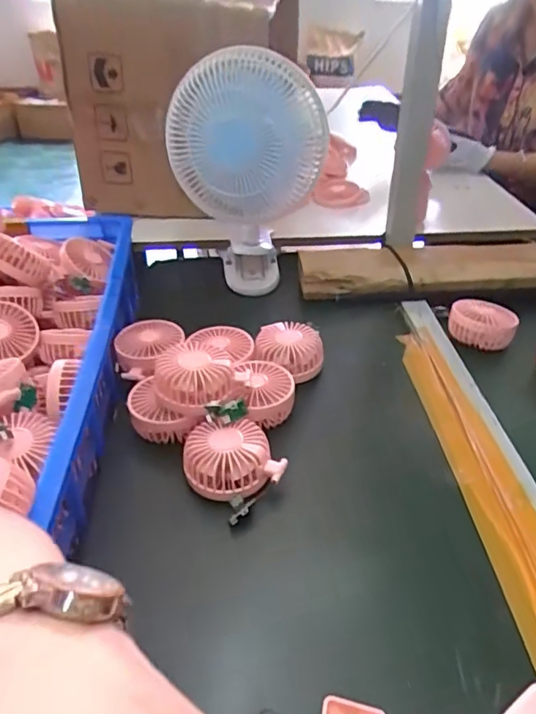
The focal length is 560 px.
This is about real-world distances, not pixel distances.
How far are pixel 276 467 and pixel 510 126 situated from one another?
0.984 metres

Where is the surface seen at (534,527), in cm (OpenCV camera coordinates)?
(23.7, 15.2, 49.6)

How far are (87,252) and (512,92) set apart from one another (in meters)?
0.912

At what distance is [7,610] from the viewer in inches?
6.11

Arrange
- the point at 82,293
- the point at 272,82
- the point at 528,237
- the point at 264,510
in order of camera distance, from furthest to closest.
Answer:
the point at 528,237 > the point at 82,293 > the point at 272,82 > the point at 264,510

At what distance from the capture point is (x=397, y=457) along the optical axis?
60.8 centimetres

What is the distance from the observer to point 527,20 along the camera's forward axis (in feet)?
3.481

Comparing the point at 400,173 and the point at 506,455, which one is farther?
the point at 400,173

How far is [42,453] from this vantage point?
1.678 feet

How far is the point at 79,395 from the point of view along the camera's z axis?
0.537 metres

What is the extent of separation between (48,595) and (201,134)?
2.124ft

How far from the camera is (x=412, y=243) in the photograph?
0.901 metres

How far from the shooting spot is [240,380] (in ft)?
1.972

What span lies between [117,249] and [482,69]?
2.835 ft

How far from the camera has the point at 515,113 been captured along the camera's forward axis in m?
1.143

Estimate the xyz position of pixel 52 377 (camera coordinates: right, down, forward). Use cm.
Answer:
(-24.2, 2.3, 62.5)

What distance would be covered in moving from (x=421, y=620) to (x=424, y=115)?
24.58 inches

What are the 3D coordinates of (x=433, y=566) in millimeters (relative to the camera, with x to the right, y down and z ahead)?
(152, 193, 512)

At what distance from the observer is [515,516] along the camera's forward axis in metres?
0.510

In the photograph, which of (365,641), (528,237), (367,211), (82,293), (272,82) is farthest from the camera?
(367,211)

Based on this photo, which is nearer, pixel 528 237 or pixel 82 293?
pixel 82 293

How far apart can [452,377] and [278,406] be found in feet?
0.717

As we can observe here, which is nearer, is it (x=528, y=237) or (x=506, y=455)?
(x=506, y=455)
